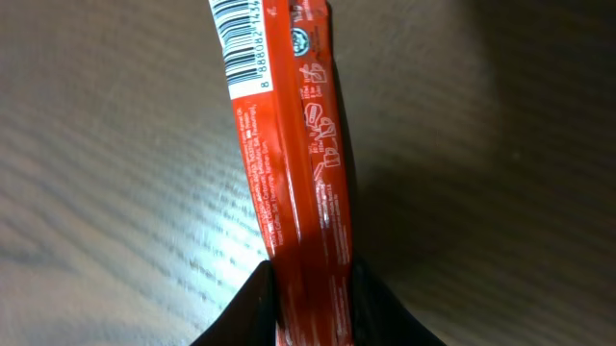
> Depth of the spot at [38, 264] from the viewer? [cm] Just the number.
12.0
> I need the actual distance from the spot at [381, 241] to the spot at [336, 197], not the on-screen one. [cm] Just the number.
2.1
> Can you tell how far the spot at [252, 121] is from the camera? [cm] Just the number.
8.6
> Depth of the spot at [174, 112] from the viewer? [cm] Just the number.
10.2
> The spot at [168, 174] is how far from the camera? [cm] Just the number.
10.5
